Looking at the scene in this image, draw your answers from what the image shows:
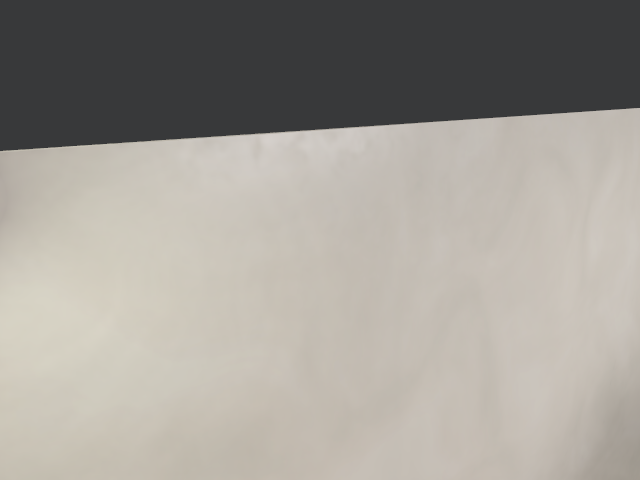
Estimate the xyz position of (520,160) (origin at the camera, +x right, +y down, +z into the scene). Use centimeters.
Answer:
(44.8, -17.8, 69.6)

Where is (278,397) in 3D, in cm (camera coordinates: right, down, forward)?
(-6.6, 25.0, 49.4)

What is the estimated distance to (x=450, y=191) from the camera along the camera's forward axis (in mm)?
609

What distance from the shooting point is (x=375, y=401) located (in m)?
0.590

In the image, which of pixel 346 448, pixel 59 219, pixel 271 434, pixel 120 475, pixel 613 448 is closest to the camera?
pixel 59 219

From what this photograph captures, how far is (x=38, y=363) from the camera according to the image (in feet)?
1.145

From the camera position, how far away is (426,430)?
26.34 inches

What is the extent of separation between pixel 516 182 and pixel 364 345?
50.2 cm

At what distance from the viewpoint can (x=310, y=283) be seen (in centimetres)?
49.4

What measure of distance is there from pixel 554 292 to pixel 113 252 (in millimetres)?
999

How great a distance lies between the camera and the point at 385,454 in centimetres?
62.1

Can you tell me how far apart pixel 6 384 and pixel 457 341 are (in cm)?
72.7

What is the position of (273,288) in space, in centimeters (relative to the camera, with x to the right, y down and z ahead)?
(-7.0, 7.3, 46.6)

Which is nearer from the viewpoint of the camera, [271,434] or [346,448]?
[271,434]

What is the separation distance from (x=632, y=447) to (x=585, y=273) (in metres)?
0.982

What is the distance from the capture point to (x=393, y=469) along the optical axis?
2.092ft

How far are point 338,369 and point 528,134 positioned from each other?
2.140ft

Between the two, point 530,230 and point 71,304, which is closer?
point 71,304

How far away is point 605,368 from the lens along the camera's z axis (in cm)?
105.1

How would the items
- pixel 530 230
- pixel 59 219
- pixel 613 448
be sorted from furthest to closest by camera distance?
1. pixel 613 448
2. pixel 530 230
3. pixel 59 219

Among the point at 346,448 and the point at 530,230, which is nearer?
the point at 346,448

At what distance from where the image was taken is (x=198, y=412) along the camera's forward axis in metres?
0.439

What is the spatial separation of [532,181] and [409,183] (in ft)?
1.234
